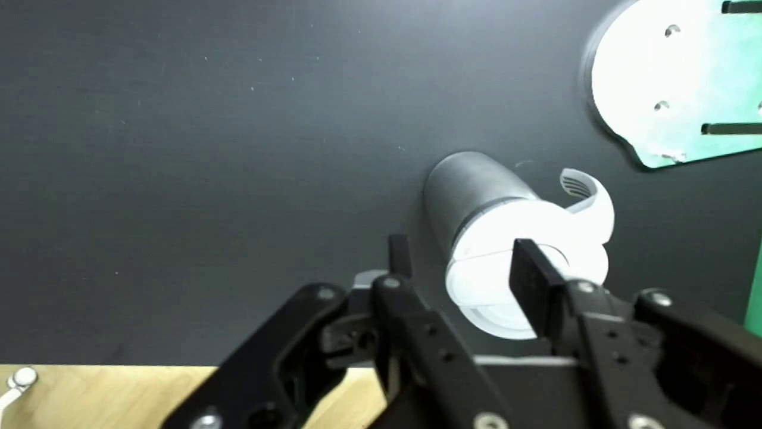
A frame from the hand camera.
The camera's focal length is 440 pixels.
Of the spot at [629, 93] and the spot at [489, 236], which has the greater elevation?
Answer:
spot at [489, 236]
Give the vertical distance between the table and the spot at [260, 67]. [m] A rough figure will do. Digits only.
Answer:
0.00
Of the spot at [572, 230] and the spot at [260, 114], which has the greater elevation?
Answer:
spot at [572, 230]
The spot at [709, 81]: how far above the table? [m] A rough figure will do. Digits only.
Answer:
0.02
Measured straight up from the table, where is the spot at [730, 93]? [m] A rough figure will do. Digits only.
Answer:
0.02
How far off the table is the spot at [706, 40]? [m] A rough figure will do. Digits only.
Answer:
0.02
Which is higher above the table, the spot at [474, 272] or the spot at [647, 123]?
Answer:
spot at [474, 272]
